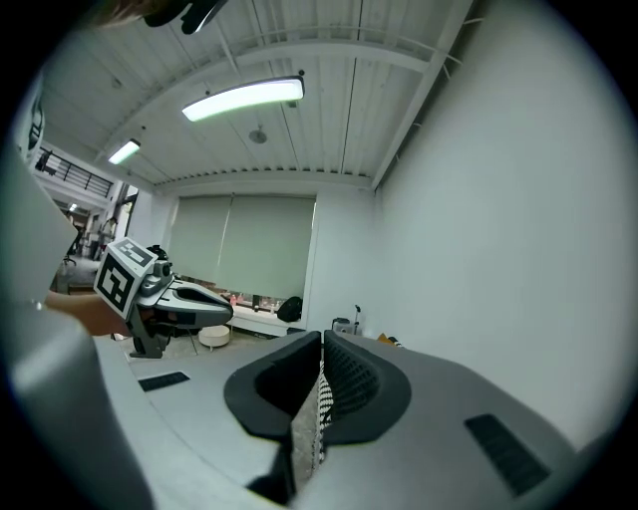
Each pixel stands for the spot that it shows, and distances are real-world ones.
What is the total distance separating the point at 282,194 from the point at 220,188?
65.10 inches

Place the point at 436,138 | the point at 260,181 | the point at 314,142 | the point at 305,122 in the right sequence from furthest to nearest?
1. the point at 260,181
2. the point at 314,142
3. the point at 305,122
4. the point at 436,138

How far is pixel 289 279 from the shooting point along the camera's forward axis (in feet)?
9.658

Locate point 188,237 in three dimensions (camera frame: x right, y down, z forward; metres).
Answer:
(-3.454, -0.518, 3.245)

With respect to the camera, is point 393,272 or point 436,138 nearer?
point 436,138

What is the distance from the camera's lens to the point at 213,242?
3.151 metres

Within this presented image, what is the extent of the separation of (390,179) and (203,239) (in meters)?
4.254

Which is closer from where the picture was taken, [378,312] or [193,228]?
[378,312]

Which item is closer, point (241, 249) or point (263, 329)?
point (263, 329)

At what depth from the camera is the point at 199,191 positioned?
10.709 feet

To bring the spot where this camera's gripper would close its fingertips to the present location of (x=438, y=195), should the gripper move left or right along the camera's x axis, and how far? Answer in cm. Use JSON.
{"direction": "right", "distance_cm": 103.5}

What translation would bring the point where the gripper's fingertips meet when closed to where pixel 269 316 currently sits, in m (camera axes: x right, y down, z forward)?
(-0.962, 1.092, 2.631)

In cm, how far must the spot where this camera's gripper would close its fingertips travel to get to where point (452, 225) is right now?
128.7

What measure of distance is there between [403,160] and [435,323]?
6.814 feet

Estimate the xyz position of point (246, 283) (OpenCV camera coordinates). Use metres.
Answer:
(-1.535, 0.553, 2.976)

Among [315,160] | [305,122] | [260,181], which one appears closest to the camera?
[305,122]

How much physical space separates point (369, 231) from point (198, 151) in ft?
12.407

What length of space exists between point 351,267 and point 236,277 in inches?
93.90

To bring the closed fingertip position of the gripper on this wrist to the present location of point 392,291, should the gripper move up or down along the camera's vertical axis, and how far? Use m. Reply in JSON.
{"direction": "down", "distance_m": 0.377}

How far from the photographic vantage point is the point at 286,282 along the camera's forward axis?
9.648 feet

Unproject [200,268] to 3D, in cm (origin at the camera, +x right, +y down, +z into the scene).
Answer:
(-286.3, 27.3, 309.2)

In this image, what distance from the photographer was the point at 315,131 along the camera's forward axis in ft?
6.057

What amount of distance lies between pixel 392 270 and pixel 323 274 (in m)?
1.203

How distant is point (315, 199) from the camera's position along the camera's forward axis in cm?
310.3

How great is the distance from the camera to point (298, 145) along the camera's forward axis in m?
2.168

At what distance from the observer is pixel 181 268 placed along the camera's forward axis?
3.139 meters

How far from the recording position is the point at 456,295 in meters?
0.777
